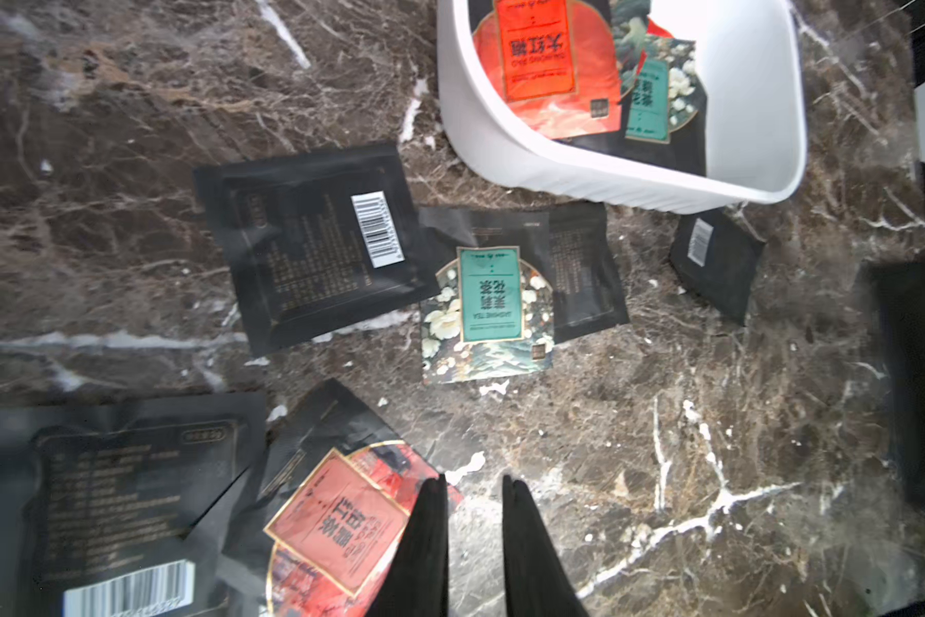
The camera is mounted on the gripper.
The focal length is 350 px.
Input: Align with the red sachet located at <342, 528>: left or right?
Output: left
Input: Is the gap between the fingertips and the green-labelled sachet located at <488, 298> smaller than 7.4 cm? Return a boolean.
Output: false
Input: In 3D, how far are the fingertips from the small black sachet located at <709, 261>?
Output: 26.3 cm
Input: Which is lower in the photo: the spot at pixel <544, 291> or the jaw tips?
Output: the jaw tips
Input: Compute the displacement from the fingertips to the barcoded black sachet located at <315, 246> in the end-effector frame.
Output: 7.8 cm left, 3.7 cm up and 9.1 cm forward
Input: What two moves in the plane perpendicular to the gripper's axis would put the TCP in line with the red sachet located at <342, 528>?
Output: 6.4 cm left and 6.7 cm down
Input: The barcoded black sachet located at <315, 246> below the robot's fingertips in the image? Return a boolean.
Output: false
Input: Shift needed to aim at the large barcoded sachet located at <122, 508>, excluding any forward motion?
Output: 13.2 cm left and 3.2 cm down
